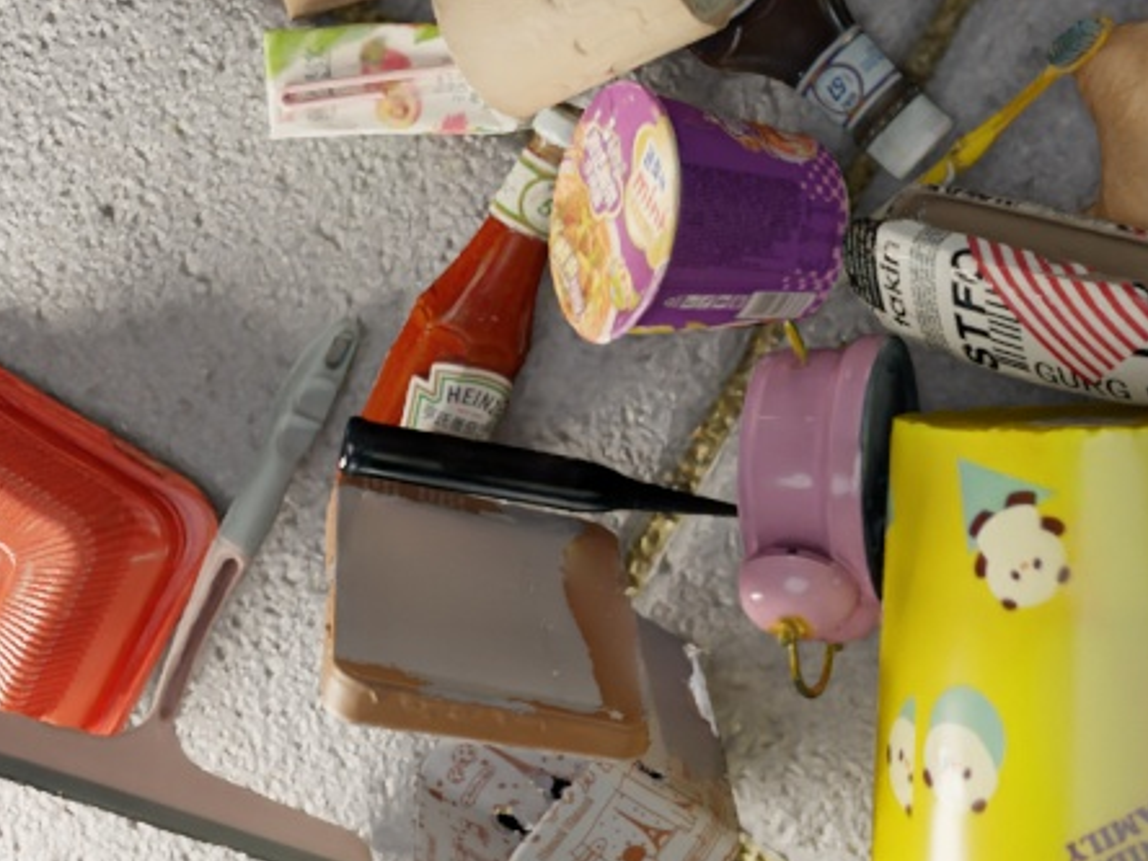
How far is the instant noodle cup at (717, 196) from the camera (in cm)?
102.3
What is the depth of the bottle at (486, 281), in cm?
107.9
